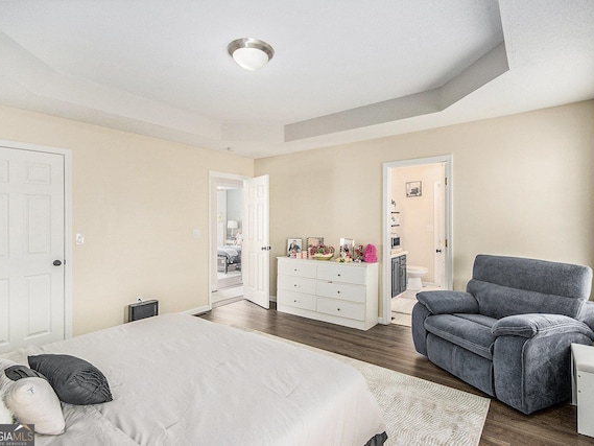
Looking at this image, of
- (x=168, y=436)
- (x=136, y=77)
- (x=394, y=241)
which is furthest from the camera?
(x=394, y=241)

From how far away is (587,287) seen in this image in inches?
99.9

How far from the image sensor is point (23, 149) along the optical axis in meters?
3.17

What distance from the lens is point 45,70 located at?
2826 millimetres

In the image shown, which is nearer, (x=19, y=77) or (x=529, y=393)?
(x=529, y=393)

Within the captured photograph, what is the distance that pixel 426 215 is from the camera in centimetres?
630

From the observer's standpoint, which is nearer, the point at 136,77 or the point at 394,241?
the point at 136,77

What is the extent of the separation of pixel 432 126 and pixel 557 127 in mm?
1183

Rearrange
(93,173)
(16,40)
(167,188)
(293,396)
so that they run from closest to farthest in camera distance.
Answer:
(293,396)
(16,40)
(93,173)
(167,188)

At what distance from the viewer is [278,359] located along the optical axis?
182 centimetres

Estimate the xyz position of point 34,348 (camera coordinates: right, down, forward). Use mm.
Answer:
(-1630, 780, 2024)

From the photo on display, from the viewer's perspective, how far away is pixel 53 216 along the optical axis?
11.1ft

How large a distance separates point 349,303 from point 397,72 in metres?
2.74

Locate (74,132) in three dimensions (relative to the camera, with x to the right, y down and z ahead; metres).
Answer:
(-2.42, -0.99, 3.53)

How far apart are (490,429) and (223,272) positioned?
7068mm

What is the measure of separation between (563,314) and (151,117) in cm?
440

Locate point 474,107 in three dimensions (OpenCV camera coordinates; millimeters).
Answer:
(1730, -1129, 3086)

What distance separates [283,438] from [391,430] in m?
1.18

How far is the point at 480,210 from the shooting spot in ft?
11.5

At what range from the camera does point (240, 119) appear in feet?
14.0

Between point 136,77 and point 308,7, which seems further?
point 136,77

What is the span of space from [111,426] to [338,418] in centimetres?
95

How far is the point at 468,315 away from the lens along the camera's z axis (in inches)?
117
